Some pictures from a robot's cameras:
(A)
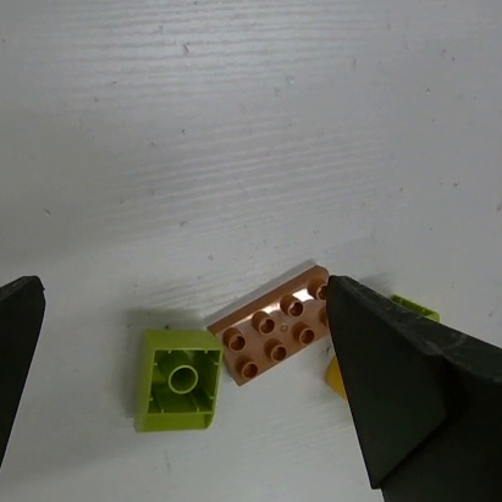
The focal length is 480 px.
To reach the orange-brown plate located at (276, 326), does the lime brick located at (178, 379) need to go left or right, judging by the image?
Right.
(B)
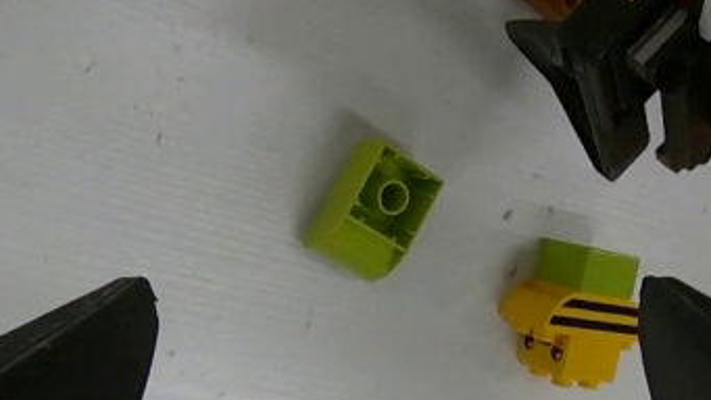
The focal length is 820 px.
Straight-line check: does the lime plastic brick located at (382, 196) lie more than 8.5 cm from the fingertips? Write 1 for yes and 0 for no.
1
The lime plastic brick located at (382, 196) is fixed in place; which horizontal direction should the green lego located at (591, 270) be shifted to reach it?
Left.
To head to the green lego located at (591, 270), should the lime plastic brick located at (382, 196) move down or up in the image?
Down.
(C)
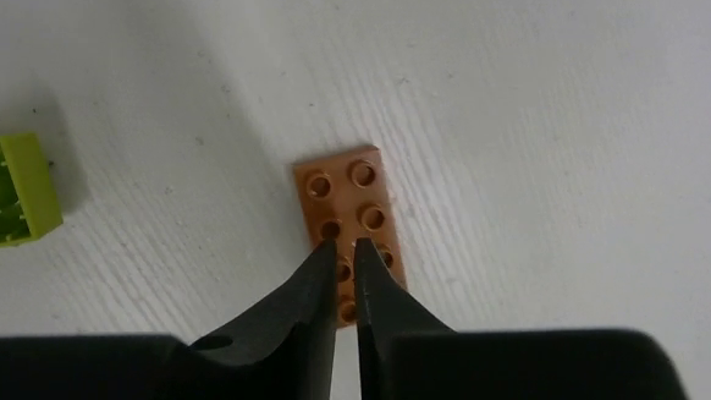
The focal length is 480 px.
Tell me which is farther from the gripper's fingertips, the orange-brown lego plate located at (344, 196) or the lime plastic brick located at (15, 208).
The lime plastic brick.
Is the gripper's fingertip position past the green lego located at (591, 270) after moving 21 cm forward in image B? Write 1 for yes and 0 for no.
1
